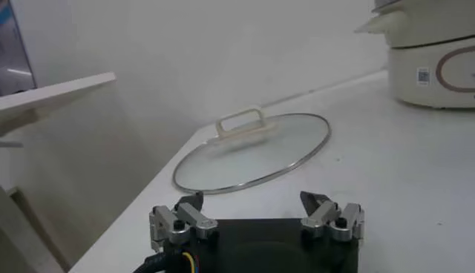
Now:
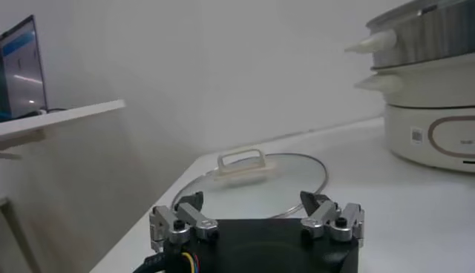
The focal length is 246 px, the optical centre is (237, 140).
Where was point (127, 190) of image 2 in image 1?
[131, 168]
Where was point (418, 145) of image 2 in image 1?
[426, 86]
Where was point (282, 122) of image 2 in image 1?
[280, 84]
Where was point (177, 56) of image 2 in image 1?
[164, 22]
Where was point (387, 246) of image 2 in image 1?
[394, 188]
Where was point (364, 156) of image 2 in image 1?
[368, 108]
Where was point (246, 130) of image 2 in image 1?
[244, 96]
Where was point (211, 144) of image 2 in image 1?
[210, 114]
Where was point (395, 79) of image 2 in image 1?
[400, 14]
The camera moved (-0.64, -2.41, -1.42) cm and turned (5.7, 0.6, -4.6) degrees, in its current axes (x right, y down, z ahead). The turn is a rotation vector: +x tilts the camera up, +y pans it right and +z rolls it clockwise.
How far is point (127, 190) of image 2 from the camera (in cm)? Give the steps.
Match in image 1: (131, 168)
Lens distortion: small
Without the rotation = (131, 168) rotated by (-5.7, -0.6, 4.6) degrees = (123, 184)
Parallax in y = 184 − 190 = -6 px, too small to triangulate
Depth ≈ 87.0 cm
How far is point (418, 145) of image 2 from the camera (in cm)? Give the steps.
Match in image 1: (426, 86)
Lens distortion: small
Without the rotation = (426, 86) rotated by (-5.7, -0.6, 4.6) degrees = (422, 126)
Parallax in y = 126 − 145 = -19 px
Pixels from centre = 126 − 140 = -14 px
Depth = (focal length × move down − pixels from centre × move ahead) ÷ parallax = (246 × (-2.41) − (-14) × (-1.42)) ÷ (-19) = (-592.86 − 19.88) ÷ (-19) = -612.74 ÷ (-19) = 32.2 cm
